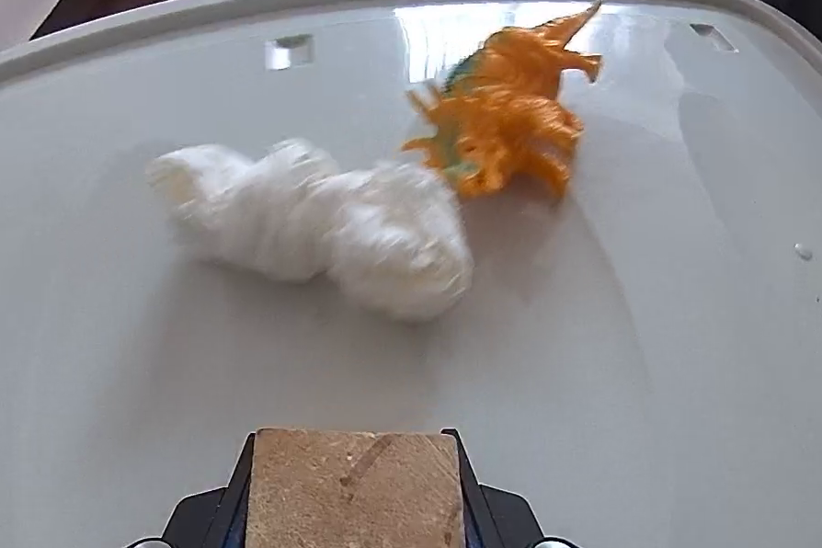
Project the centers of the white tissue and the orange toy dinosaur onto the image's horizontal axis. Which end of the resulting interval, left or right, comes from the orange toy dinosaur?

right

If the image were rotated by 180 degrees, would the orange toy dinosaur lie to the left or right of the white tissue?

left

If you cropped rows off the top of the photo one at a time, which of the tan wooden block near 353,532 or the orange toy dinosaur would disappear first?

the orange toy dinosaur

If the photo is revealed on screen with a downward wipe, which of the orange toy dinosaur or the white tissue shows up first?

the orange toy dinosaur

